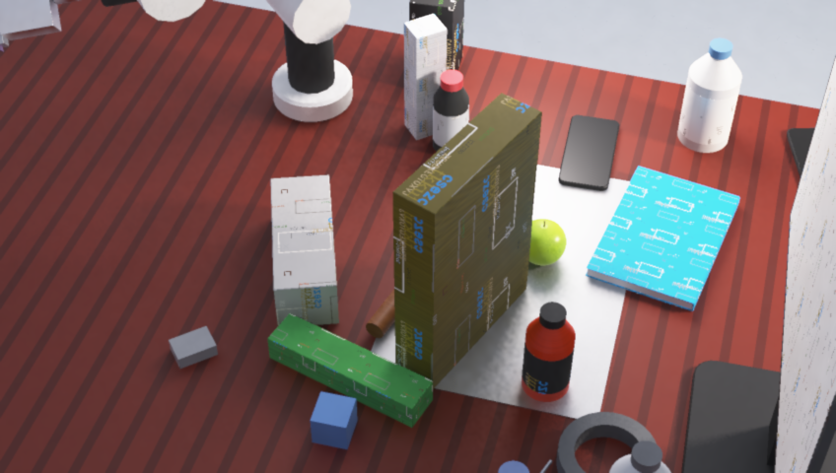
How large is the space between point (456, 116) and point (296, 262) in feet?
1.085

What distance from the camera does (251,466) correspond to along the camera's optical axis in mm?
1502

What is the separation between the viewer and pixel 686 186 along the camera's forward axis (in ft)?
5.875

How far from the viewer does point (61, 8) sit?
208.8 centimetres

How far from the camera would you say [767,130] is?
1893mm

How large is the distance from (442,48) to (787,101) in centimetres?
147.7

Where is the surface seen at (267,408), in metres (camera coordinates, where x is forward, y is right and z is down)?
(1.558, -0.174, 0.199)

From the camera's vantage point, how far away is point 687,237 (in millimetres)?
1725

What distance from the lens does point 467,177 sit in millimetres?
1400

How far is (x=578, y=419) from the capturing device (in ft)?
4.981

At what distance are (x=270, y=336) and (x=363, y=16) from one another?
1.778m

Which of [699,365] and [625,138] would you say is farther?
[625,138]

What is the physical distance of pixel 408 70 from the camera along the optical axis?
1.814 metres

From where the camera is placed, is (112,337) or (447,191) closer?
(447,191)

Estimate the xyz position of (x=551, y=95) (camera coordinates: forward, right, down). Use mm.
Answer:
(1946, 193, -204)

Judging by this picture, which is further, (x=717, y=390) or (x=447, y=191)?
(x=717, y=390)

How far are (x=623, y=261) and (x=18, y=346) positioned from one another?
751 millimetres
